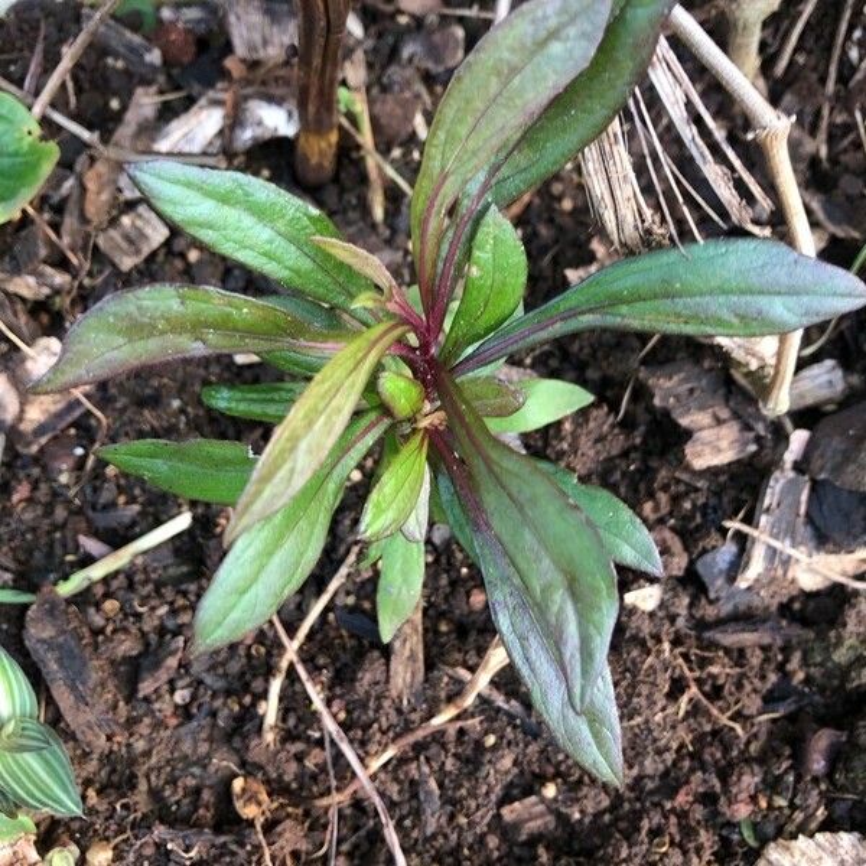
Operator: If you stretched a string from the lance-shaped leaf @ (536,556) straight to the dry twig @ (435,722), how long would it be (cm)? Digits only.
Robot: 12.2
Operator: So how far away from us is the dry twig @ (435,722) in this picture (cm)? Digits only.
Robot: 44.2
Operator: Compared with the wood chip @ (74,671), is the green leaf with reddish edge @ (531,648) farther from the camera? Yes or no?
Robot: no
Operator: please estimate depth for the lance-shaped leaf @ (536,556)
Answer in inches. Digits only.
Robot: 13.1
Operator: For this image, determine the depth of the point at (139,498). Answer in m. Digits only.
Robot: 0.457
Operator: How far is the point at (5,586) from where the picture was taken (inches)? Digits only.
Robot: 17.6
